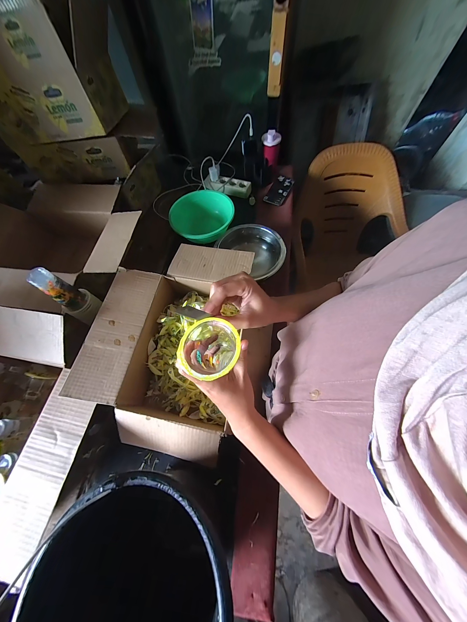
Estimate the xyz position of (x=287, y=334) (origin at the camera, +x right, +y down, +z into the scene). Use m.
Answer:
(0.093, 0.039, 0.352)

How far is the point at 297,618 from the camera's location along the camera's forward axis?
76.4cm

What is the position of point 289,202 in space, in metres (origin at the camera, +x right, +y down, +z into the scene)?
(0.228, -0.439, 0.837)

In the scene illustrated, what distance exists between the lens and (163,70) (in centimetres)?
82.7

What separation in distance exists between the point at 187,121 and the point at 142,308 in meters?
1.253

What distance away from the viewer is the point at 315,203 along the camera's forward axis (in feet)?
3.539

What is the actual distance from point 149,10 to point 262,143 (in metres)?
0.515

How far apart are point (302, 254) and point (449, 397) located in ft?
3.880

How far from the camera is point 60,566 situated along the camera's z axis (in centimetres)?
33.1

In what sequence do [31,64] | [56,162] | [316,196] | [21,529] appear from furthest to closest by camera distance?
[316,196] → [56,162] → [31,64] → [21,529]

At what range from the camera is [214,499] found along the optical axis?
0.458 m

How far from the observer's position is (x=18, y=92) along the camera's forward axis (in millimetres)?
551

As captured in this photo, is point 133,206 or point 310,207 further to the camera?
point 310,207

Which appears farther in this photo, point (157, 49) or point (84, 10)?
point (157, 49)

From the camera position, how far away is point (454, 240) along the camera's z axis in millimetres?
191

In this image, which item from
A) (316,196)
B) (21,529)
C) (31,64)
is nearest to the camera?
(21,529)

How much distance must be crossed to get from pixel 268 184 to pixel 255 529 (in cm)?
109.8

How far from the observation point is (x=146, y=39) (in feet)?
2.341

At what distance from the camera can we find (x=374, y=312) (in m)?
0.214

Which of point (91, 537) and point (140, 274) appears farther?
point (140, 274)

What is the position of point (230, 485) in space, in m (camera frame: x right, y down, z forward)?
(-0.006, 0.403, 0.476)

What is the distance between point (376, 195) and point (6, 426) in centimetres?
162.7

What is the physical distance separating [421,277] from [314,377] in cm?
14.8
